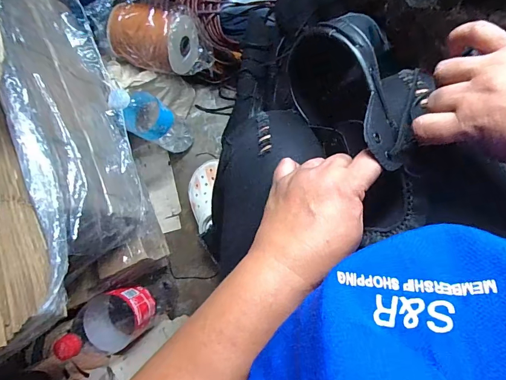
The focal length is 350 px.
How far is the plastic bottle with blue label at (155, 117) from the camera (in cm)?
67.6
